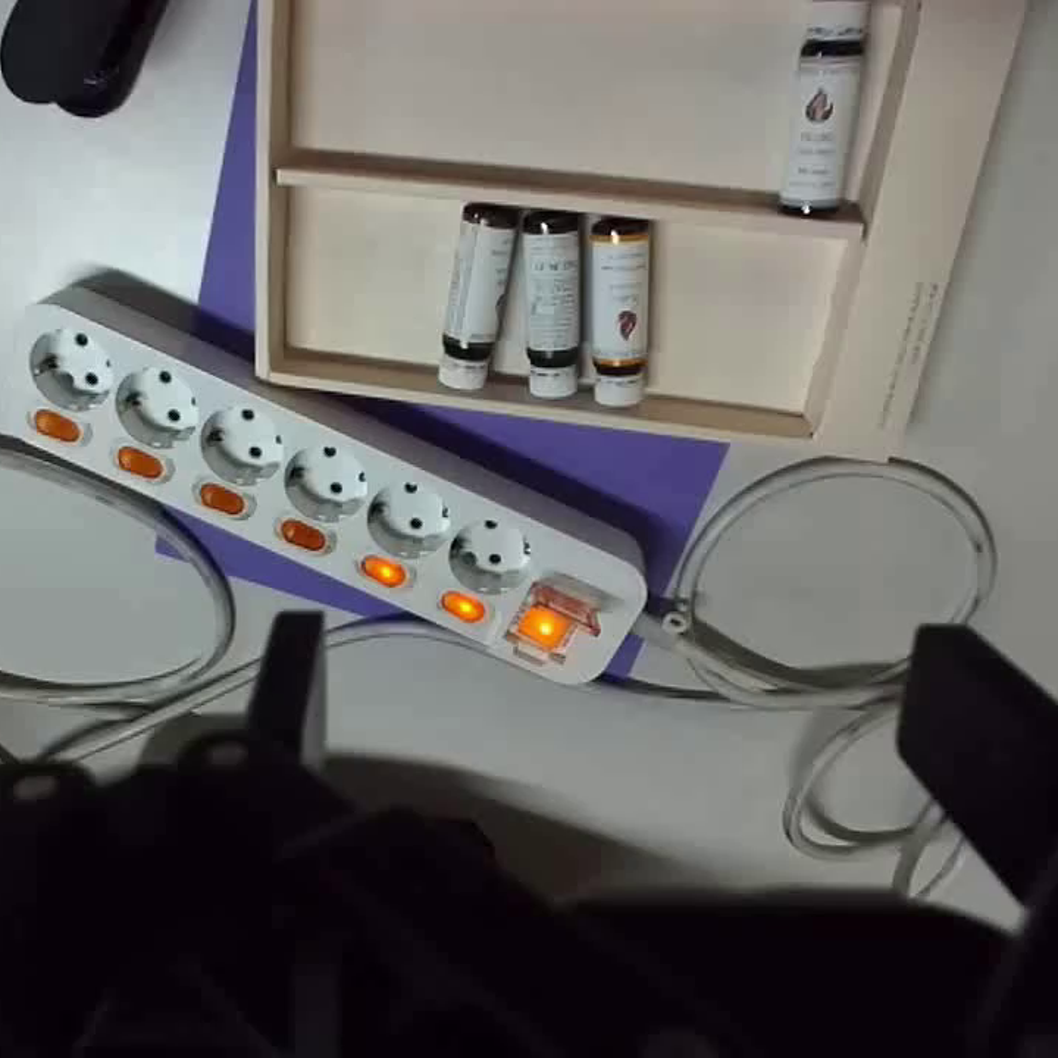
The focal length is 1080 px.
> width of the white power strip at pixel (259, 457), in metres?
0.08 metres
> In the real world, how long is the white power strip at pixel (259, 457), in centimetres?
31 centimetres
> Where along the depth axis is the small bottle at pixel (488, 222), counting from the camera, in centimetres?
45 centimetres
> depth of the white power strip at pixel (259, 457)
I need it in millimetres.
508 millimetres
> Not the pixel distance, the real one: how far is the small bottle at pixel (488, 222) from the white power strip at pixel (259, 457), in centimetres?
15 centimetres
